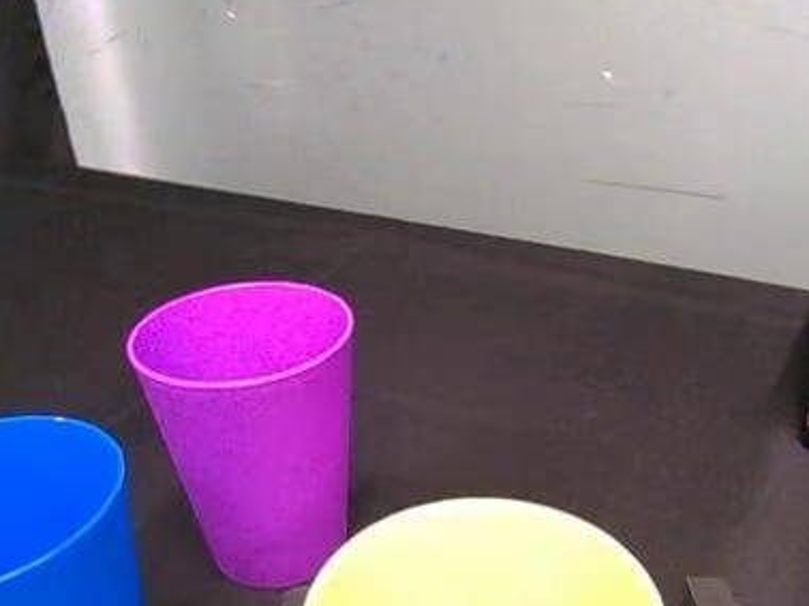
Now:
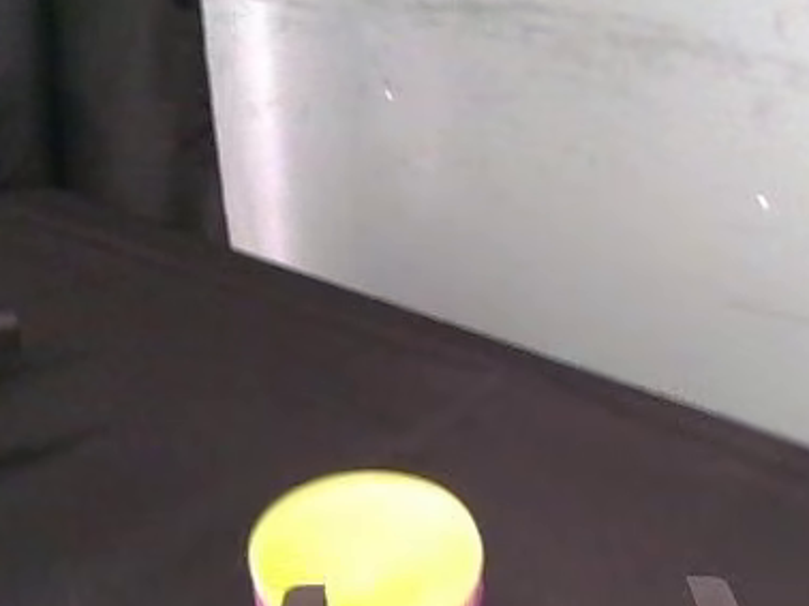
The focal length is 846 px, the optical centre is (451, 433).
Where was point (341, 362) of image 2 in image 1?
[207, 247]
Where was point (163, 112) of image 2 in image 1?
out of view
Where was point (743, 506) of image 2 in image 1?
[610, 314]
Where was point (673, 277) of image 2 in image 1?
[532, 163]
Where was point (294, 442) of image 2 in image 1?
hidden
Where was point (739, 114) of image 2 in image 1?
out of view
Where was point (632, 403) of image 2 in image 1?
[498, 248]
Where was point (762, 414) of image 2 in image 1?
hidden
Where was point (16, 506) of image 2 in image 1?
out of view
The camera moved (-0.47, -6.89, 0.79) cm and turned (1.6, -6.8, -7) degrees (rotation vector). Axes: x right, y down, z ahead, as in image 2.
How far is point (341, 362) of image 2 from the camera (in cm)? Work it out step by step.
Match in image 1: (207, 247)
Lens distortion: small
Without the rotation = (207, 247) rotated by (-1.6, 6.8, 7) degrees = (336, 254)
Parallax in y = 254 - 362 = -108 px
Pixels from centre = 254 - 433 = -179 px
Depth = (focal length * move down - pixels from centre * move ahead) / parallax = (846 * (-6.89) - (-179) * 0.79) / (-108) = (-5828.94 - (-141.41)) / (-108) = -5687.53 / (-108) = 52.7 cm
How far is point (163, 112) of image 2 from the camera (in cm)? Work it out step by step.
Match in image 1: out of view, so can't triangulate
Depth ≈ 87.3 cm
